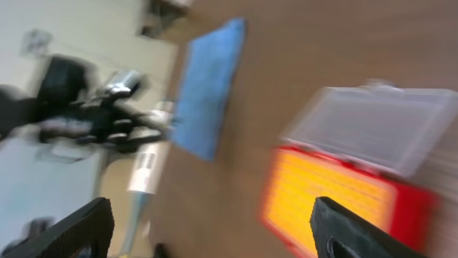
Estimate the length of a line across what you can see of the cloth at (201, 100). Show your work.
Real size ≈ 33.0 cm
Opposite edges: (188, 151), (221, 26)
Size in the image = √((221 - 188)² + (151 - 26)²) = 129 px
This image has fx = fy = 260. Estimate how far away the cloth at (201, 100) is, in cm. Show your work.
Depth = focal length × real size / size in the image = 260 × 33.0 / 129 = 66.5 cm
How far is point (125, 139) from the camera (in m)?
0.394
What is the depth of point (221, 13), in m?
0.685
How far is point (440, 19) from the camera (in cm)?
23.1
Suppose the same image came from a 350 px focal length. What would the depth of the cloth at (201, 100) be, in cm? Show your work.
Depth = focal length × real size / size in the image = 350 × 33.0 / 129 = 89.5 cm
